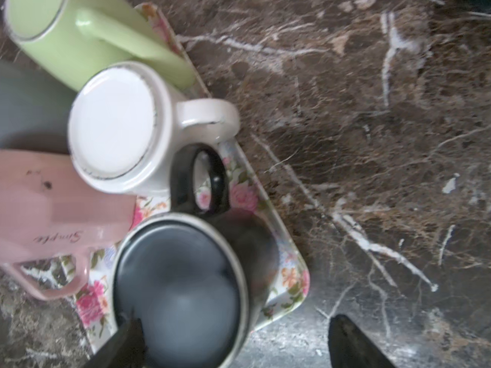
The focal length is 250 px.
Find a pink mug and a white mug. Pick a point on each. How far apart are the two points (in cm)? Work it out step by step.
Pink mug: at (17, 210), depth ≈ 15.9 cm
White mug: at (133, 120), depth ≈ 15.8 cm
Gap across the image ≈ 9.0 cm
Depth gap = 15.9 - 15.8 = 0.1 cm
Distance = √(gap across the image² + depth gap²) = √(9.0² + 0.1²) = 9.0 cm
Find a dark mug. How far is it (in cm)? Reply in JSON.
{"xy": [197, 266], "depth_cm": 12.4}
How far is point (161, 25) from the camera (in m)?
0.250
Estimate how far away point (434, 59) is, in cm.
18.5
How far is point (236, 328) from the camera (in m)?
0.115
